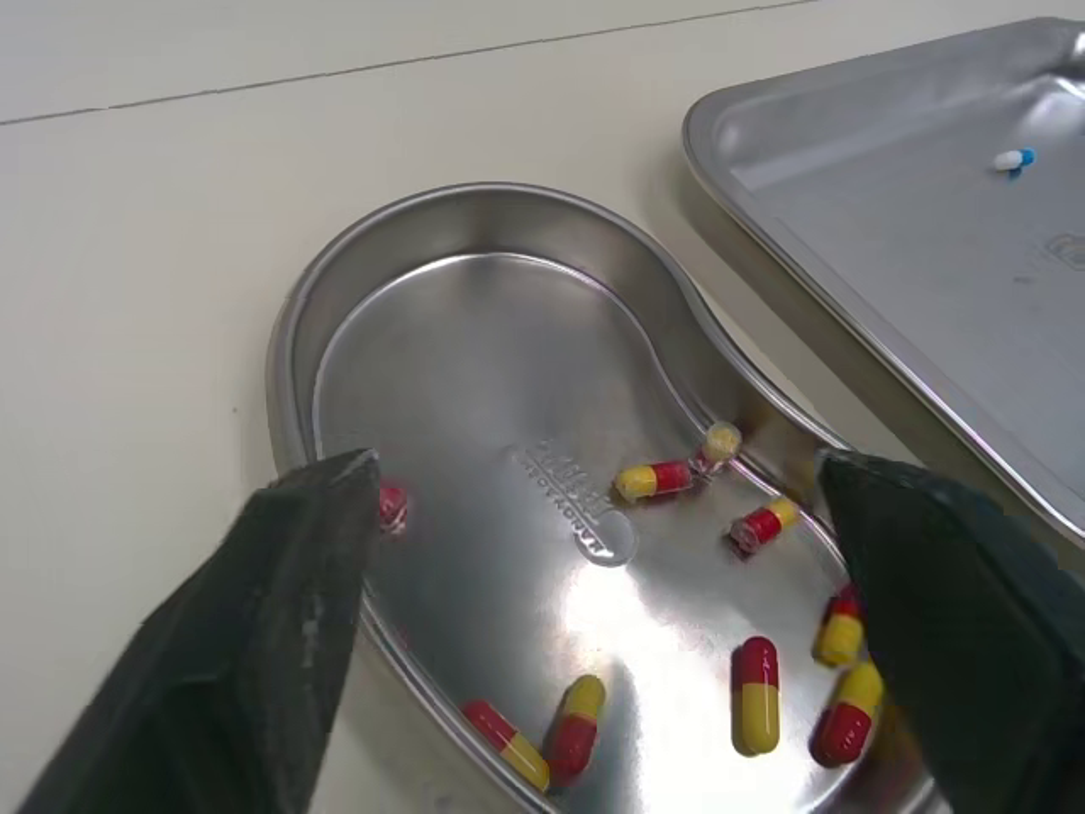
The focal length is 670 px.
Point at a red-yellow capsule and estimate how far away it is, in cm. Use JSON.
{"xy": [850, 719], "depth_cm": 13.8}
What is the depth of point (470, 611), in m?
0.136
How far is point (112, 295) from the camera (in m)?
0.163
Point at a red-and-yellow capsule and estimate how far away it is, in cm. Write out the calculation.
Pixel: (499, 733)
Endpoints: (467, 702), (548, 782)
Size in the image = sqrt((548 - 467)^2 + (782 - 702)^2) = 114 px
True size ≈ 2.0 cm
Depth = focal length * true size / size in the image = 670 * 2.0 / 114 = 11.8 cm
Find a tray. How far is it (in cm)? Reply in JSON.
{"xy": [495, 334], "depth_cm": 17.7}
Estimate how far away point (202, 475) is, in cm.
14.2
